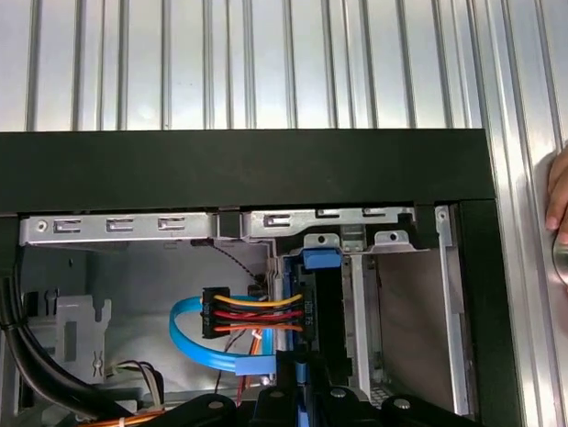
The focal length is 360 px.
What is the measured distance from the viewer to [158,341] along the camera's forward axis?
1.022ft

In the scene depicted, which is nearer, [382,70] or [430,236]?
[430,236]

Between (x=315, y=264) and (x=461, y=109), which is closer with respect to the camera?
(x=315, y=264)

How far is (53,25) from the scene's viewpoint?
340mm

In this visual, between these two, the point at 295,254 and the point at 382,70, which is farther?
the point at 382,70

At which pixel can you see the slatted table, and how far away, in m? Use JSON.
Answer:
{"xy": [261, 56], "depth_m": 0.358}

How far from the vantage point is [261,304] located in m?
0.170

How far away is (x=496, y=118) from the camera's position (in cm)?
37.1

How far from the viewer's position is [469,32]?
0.384 metres

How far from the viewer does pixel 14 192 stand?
15.1cm

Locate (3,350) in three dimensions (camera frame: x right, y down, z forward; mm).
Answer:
(-152, 74, 193)

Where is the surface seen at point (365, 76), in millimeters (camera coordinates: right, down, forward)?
(82, -138, 366)

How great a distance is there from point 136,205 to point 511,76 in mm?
403

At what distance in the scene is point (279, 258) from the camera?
193 millimetres

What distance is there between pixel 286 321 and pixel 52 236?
11.0 centimetres

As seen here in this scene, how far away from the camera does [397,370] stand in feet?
0.954

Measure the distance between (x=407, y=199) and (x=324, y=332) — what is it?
0.074 meters

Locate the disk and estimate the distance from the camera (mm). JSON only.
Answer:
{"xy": [329, 308], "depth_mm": 176}

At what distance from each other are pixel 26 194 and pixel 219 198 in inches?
3.21
